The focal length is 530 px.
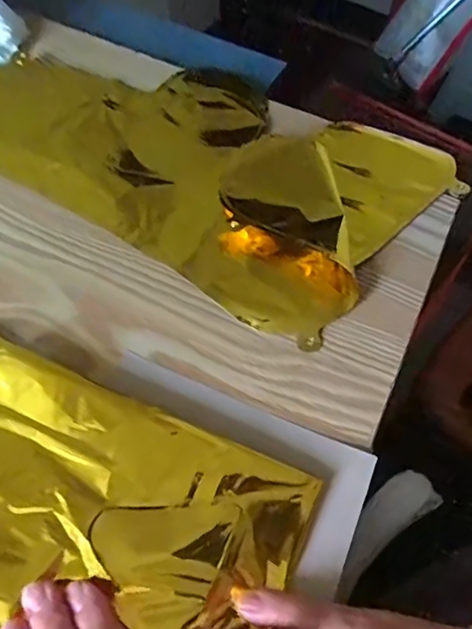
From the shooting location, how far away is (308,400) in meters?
0.326

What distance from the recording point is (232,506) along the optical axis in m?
0.281

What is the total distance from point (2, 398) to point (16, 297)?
0.077 m

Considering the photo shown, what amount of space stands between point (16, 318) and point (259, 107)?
0.290m

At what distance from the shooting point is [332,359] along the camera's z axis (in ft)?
1.125

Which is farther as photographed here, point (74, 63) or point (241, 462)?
point (74, 63)

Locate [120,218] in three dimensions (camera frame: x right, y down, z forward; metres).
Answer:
(-0.086, -0.072, 0.397)

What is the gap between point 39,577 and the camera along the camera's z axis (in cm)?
26.1

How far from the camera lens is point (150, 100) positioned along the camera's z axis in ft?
1.564

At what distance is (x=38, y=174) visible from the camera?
16.59 inches

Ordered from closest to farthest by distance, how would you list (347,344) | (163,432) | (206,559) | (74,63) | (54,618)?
(54,618), (206,559), (163,432), (347,344), (74,63)

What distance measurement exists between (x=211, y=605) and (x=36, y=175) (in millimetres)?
331

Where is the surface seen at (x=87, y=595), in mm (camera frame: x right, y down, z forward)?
(-69, 131, 252)

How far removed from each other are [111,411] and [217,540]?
8.9cm

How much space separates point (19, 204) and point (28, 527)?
239 millimetres

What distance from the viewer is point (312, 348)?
0.347 metres

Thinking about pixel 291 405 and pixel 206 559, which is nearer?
pixel 206 559

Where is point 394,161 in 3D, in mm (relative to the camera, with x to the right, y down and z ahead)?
(136, -131, 455)

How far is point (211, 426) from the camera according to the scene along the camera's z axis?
0.316 metres

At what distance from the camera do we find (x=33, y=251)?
1.243ft

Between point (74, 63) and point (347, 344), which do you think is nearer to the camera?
point (347, 344)

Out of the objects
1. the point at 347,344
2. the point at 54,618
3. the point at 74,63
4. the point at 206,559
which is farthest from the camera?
the point at 74,63

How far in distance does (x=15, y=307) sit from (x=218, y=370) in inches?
5.53
